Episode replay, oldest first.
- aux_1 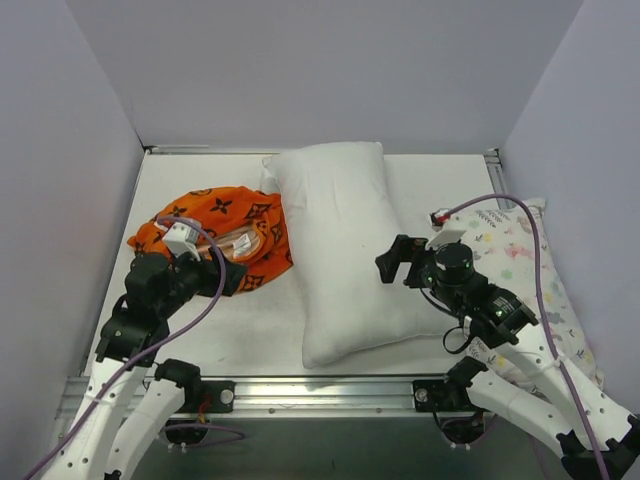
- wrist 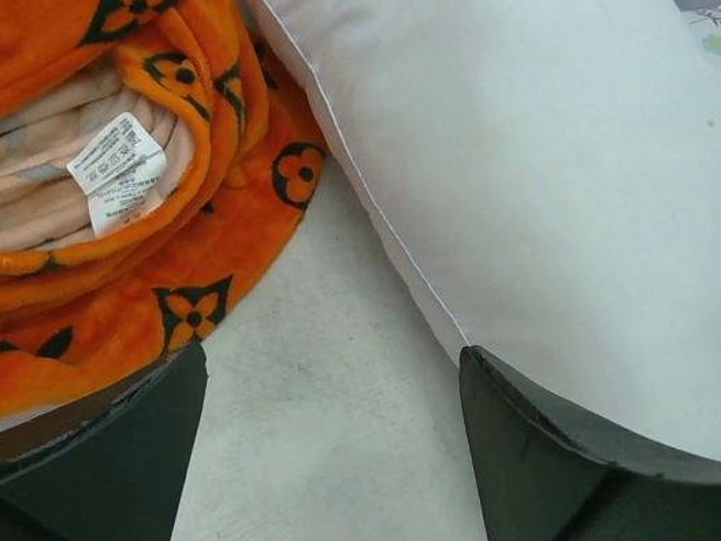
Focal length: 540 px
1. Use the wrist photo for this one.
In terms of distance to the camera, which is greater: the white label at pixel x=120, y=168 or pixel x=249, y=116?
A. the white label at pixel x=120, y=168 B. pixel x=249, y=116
B
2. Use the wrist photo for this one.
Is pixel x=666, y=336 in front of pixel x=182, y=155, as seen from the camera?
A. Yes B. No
A
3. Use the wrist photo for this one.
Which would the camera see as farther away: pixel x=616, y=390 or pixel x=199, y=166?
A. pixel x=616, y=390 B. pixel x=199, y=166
B
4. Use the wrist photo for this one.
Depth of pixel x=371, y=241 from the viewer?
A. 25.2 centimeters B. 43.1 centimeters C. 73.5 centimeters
B
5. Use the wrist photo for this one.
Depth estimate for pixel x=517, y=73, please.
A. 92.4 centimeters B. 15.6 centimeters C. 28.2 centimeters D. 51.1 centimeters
C
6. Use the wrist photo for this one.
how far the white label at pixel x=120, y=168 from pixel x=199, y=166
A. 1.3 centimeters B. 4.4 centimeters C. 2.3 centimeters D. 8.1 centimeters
B
